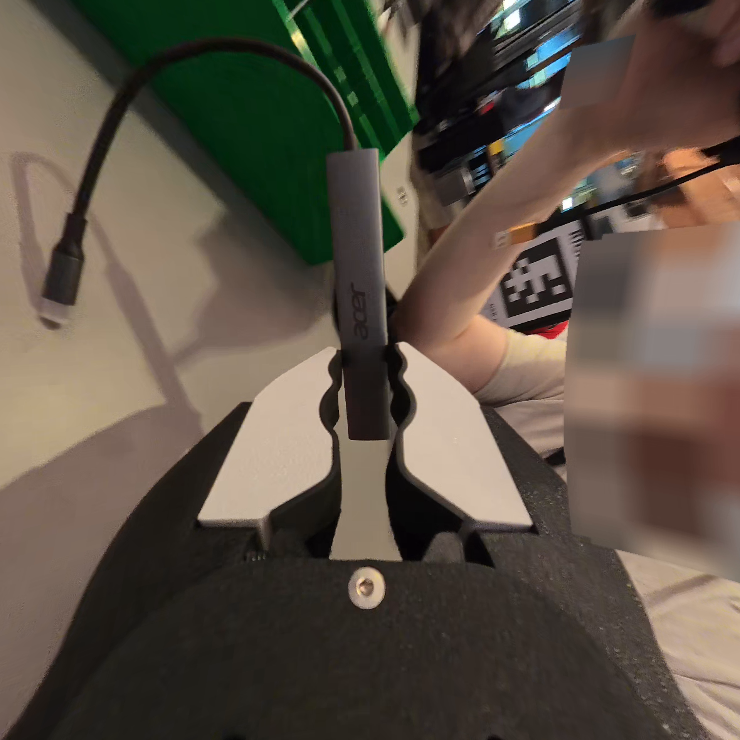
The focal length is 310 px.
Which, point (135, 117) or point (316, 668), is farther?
point (135, 117)

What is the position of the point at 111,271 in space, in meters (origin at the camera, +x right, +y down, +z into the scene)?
(-0.132, -0.050, 0.159)

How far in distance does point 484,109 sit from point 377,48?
343.6cm

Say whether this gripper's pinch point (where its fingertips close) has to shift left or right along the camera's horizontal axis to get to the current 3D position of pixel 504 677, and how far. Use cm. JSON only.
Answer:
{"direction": "right", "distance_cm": 1.9}

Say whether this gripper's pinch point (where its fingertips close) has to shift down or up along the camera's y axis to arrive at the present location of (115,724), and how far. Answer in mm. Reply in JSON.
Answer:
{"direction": "down", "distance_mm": 51}

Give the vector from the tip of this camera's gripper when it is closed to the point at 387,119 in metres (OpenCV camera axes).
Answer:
(0.020, -0.274, 0.206)

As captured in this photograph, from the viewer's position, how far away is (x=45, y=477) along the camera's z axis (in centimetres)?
12.5

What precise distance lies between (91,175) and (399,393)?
0.566 feet

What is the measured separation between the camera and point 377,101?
337 mm

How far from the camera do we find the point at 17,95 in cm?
14.1

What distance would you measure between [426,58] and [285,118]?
76.95 inches

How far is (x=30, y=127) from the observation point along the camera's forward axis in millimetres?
143

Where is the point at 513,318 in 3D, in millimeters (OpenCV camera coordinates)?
(365, -132, 790)

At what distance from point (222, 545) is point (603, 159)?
12.56 inches

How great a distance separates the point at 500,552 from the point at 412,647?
2.4cm

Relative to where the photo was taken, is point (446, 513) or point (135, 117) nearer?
point (446, 513)

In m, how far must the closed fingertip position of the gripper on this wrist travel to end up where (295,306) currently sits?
0.15

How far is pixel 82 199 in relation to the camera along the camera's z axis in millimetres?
136

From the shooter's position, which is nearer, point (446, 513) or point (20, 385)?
point (446, 513)

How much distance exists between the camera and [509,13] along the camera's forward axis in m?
2.95

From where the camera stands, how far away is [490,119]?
2.85 metres

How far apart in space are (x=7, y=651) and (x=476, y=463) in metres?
0.17

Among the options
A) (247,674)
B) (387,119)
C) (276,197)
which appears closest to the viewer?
(247,674)

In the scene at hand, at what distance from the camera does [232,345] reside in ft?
0.69

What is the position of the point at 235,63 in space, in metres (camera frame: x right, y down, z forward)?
(-0.075, -0.172, 0.174)

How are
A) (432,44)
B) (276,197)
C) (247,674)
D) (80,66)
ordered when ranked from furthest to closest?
(432,44)
(276,197)
(80,66)
(247,674)

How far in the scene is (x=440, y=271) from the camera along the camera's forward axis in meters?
0.31
